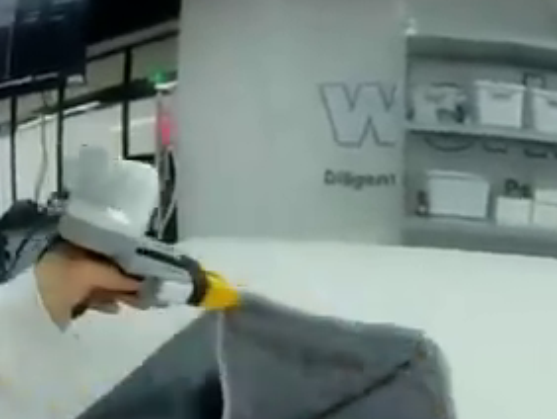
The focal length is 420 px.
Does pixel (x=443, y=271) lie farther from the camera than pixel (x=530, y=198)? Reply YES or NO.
NO
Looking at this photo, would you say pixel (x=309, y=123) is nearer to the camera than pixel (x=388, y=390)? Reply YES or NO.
NO
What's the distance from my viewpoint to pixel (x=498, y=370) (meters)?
0.44 m
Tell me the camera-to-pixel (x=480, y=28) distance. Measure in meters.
2.57 m
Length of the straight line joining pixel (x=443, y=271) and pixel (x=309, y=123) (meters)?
2.20 m
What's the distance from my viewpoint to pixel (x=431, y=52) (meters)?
2.47 m
